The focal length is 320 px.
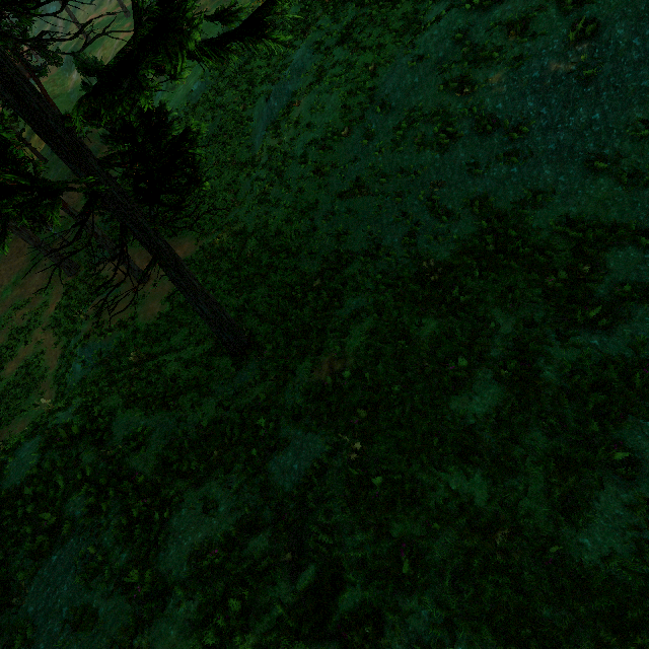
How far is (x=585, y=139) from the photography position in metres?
8.67

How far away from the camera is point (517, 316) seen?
8102 millimetres

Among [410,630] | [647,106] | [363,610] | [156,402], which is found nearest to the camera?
[410,630]

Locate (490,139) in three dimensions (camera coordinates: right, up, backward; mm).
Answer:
(5141, 5739, -10062)

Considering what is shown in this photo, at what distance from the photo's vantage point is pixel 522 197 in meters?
9.43

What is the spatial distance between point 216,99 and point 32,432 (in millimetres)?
27696

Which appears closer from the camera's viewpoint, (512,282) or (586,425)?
(586,425)

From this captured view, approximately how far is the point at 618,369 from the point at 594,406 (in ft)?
3.32

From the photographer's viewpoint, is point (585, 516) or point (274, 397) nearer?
point (585, 516)

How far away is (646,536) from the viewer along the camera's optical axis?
17.0ft

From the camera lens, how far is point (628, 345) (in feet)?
22.7

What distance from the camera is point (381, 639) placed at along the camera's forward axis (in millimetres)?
5246

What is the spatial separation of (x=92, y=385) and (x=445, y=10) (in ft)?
67.2

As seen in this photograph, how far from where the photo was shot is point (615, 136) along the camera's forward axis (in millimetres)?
8312

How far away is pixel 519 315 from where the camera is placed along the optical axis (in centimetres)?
816

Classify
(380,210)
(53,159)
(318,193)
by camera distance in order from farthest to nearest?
(53,159) → (318,193) → (380,210)

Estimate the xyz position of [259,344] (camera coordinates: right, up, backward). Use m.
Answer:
(-2.71, -0.82, -13.43)

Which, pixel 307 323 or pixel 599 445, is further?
pixel 307 323

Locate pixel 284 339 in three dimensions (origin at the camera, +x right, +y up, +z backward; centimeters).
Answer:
(-157, -58, -1274)

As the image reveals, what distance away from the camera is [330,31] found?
18672mm

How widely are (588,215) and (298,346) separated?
9.34 meters

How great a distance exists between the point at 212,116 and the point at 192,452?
27.5 meters

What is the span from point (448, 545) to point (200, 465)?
6.71m
